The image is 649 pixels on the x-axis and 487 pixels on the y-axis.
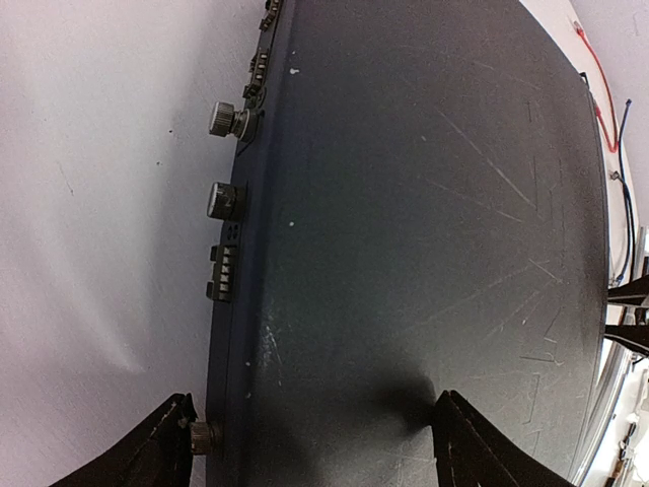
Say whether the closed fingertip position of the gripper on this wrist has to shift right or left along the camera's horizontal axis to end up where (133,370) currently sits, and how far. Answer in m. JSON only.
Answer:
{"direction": "left", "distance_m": 0.057}

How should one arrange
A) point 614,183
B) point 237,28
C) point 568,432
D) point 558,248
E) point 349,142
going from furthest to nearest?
1. point 614,183
2. point 568,432
3. point 558,248
4. point 237,28
5. point 349,142

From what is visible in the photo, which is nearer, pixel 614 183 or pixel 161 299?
pixel 161 299

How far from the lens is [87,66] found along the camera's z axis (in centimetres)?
9.0

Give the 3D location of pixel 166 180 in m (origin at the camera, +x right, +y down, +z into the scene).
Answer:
(-0.048, -0.018, 0.103)

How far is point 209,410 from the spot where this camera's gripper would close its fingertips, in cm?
3.3

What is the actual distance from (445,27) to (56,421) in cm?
19.8

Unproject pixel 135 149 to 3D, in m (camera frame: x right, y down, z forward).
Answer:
(-0.058, -0.028, 0.098)

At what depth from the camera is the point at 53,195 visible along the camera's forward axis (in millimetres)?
85

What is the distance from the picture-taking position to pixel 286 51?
0.256ft

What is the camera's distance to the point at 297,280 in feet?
0.25

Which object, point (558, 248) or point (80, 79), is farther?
point (558, 248)

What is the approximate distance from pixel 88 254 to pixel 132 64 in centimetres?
6.5

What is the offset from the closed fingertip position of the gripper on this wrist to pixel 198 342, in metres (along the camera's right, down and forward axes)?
(-0.038, -0.019, 0.012)

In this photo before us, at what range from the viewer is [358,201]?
0.09 m

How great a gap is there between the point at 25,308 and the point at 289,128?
9.5cm

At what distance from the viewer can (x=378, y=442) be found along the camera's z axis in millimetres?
85

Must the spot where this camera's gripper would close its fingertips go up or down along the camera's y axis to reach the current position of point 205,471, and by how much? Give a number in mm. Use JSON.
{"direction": "down", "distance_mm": 29}

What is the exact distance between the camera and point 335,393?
0.08 m

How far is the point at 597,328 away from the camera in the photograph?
0.20 m

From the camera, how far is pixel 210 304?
108 millimetres

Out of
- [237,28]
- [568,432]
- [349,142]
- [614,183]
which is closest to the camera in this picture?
[349,142]

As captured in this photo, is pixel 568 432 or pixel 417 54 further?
pixel 568 432

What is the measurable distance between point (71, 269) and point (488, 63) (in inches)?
6.98

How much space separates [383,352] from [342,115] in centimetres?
6.2

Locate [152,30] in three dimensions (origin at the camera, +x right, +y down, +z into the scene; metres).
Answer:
(-0.059, -0.075, 0.101)
